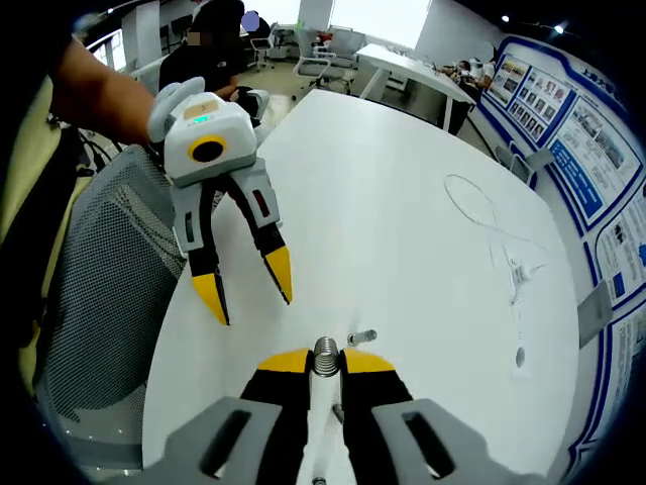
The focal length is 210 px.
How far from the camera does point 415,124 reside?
53.7cm

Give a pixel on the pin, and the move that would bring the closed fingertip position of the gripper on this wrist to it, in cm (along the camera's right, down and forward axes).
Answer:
[361,336], offset (3.0, 2.3, 7.1)

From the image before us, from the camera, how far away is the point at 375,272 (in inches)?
11.13

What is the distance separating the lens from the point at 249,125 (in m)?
0.128

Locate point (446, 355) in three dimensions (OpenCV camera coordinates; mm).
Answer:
(168, 147, 240)

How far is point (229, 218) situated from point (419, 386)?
34.9cm

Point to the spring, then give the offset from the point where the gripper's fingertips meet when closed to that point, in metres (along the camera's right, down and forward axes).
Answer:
[325,355], offset (-0.005, -0.002, -0.013)

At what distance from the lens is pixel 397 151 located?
435mm

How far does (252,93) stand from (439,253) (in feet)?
3.712

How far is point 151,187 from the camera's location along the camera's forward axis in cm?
18.8

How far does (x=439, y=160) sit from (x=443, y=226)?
0.233 metres

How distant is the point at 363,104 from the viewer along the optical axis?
1.779 ft

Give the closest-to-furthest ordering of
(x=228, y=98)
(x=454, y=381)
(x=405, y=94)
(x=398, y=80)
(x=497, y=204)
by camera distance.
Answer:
(x=454, y=381), (x=497, y=204), (x=228, y=98), (x=405, y=94), (x=398, y=80)

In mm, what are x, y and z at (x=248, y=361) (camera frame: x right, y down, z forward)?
(-88, 124, 206)

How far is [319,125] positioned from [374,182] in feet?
0.678

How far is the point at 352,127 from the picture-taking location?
1.484 feet

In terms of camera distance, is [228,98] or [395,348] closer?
[395,348]

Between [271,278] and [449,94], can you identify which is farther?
[449,94]

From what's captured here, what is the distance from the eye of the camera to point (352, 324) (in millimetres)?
245
